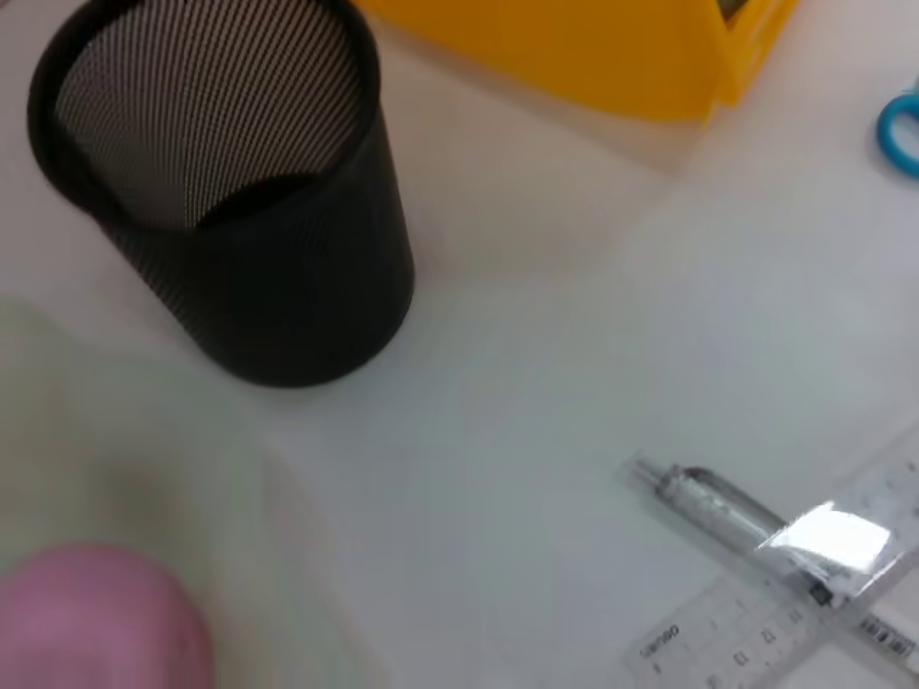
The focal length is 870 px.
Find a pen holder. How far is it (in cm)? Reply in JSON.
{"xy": [216, 129], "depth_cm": 26.6}
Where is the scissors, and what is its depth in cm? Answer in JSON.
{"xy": [905, 104], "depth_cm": 31.0}
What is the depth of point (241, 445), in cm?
28.3
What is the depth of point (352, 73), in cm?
22.8
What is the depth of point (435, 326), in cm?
29.6
